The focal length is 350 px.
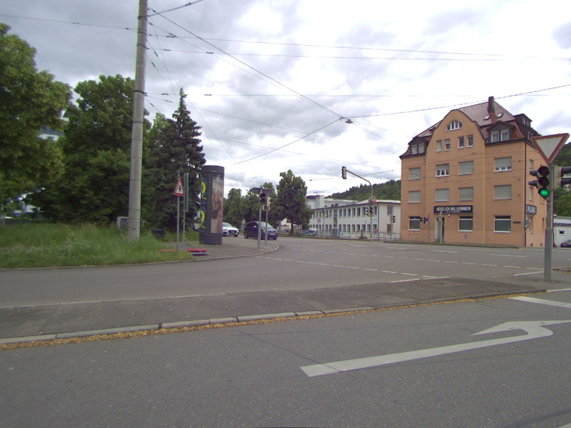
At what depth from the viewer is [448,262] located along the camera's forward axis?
1252cm

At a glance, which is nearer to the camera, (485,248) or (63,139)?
(485,248)

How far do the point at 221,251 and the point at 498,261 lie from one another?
37.6 ft

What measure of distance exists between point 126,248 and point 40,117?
258 inches

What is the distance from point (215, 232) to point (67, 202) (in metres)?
18.7

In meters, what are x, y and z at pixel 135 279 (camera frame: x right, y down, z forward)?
(-3.78, 1.59, 8.93)

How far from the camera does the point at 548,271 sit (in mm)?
10338

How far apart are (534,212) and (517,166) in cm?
898

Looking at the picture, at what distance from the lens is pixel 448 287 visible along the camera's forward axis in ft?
24.5

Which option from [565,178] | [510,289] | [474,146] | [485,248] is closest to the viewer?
[510,289]

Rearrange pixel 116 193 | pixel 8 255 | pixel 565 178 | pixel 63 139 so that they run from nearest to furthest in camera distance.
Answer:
pixel 565 178 < pixel 8 255 < pixel 63 139 < pixel 116 193

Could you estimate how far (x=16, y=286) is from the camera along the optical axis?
7.84 m

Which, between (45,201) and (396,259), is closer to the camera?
(396,259)

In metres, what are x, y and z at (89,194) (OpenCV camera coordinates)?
(-17.01, -1.64, 30.79)

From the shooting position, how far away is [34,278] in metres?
9.06

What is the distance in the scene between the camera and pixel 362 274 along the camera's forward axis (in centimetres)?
968

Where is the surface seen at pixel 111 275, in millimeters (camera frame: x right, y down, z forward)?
(-4784, 1621, 9727)

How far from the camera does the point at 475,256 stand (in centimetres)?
1434

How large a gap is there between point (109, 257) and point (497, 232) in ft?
138

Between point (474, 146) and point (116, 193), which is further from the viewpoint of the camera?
point (474, 146)

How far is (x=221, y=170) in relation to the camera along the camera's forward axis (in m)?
22.5

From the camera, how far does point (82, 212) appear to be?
31418mm

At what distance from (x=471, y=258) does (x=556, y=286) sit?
5.51m
